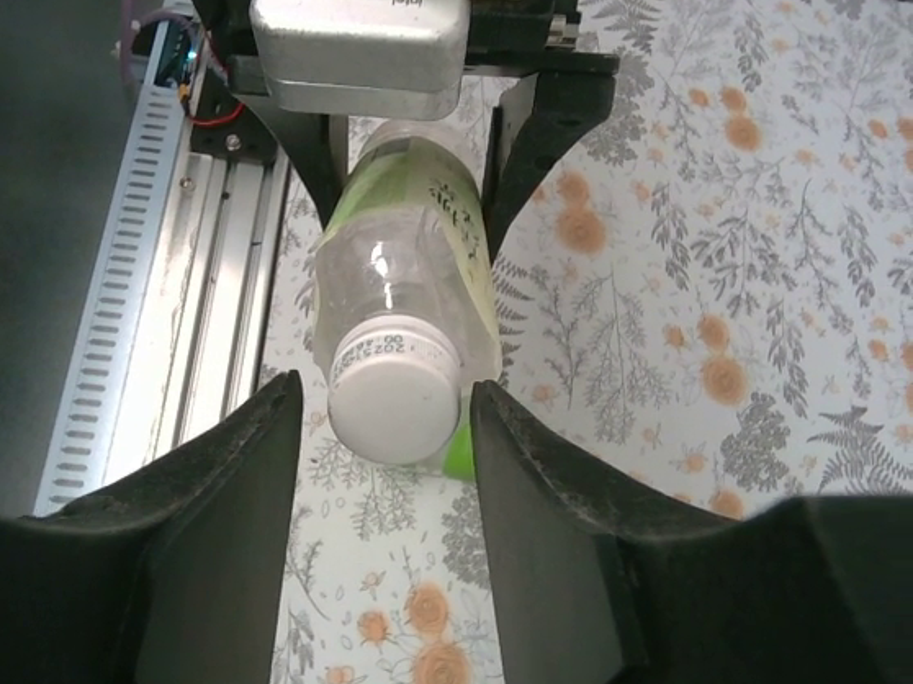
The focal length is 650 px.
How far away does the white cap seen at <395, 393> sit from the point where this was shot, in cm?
14
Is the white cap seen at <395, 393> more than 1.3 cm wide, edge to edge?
Yes.
